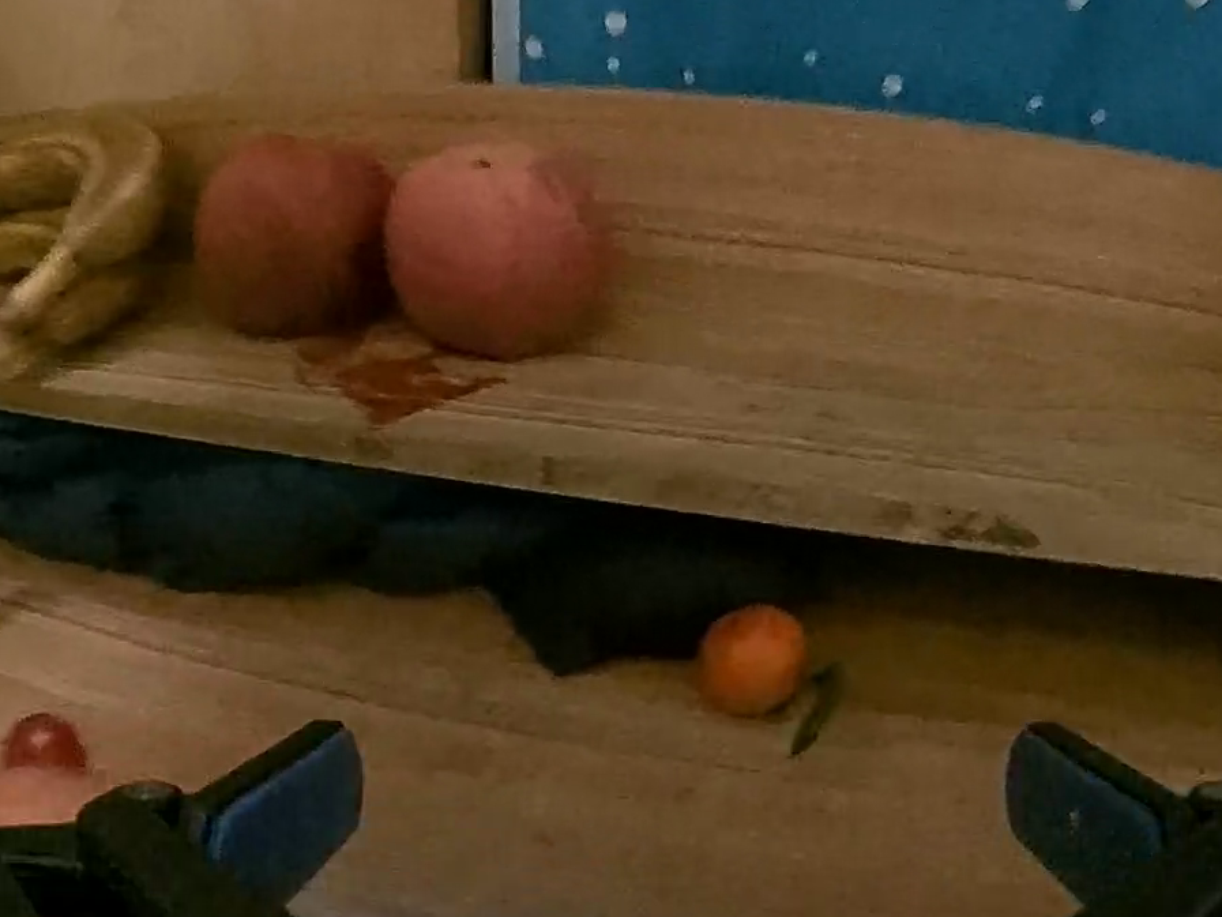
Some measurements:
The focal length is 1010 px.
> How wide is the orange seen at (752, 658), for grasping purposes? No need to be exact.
roughly 28 millimetres
